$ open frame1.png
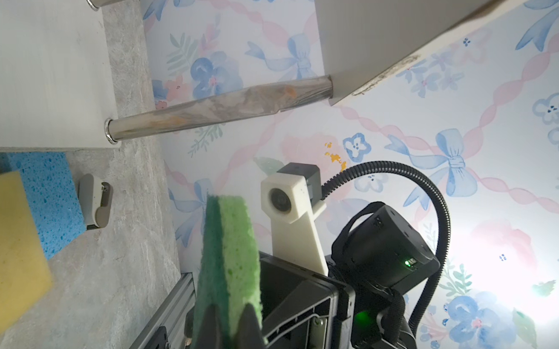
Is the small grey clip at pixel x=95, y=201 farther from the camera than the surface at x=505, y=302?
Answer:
no
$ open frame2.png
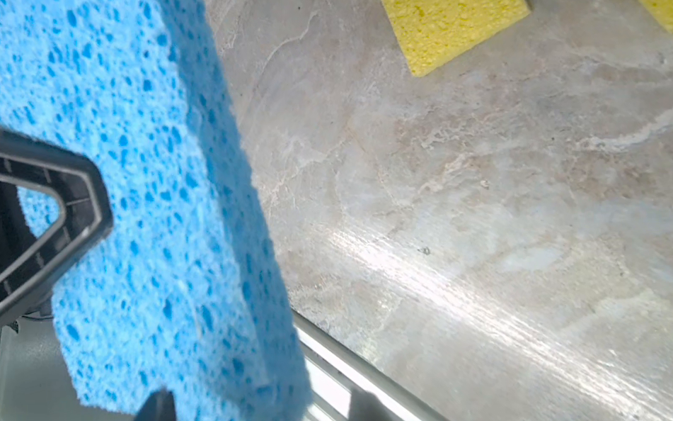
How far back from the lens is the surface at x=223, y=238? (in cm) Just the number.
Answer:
9.1
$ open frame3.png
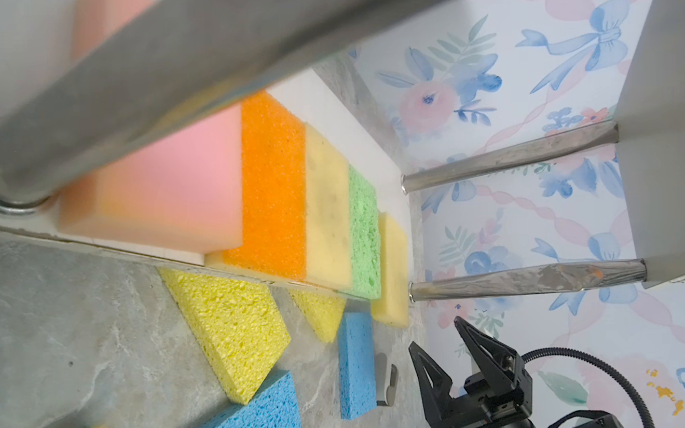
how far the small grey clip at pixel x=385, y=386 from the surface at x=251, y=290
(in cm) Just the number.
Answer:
27.9
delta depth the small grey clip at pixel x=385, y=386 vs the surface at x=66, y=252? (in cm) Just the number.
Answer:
27.5
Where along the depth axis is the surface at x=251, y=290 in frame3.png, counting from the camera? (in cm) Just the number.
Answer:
28.6
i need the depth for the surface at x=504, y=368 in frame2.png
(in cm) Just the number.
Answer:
34.1
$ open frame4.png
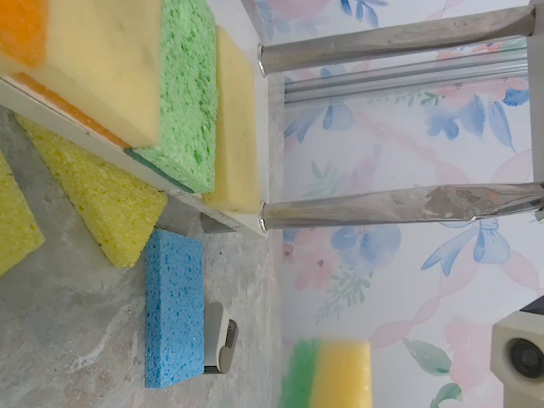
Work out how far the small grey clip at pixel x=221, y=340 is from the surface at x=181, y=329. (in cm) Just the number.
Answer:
6.5
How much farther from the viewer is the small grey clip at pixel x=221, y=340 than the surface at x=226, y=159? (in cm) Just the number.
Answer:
11.2
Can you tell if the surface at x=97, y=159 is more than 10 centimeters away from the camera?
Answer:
yes
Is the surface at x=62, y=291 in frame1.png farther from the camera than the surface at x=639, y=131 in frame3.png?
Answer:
no
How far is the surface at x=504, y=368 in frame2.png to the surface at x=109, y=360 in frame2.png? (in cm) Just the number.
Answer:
28.0
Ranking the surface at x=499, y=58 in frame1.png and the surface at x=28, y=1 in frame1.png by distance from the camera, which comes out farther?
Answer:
surface at x=499, y=58 in frame1.png
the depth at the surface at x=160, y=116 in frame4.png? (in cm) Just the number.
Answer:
23.3
